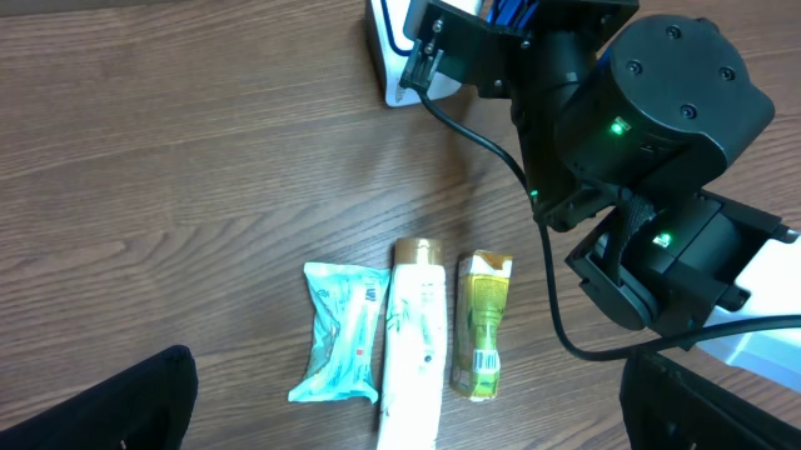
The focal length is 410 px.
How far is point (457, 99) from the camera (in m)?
0.472
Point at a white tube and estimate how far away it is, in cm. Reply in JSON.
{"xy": [416, 338], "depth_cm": 37.0}
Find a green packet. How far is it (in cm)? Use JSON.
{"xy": [484, 268], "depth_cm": 37.8}
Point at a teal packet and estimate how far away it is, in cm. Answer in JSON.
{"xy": [346, 286], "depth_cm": 38.4}
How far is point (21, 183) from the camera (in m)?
0.387
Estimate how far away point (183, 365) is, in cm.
9.0
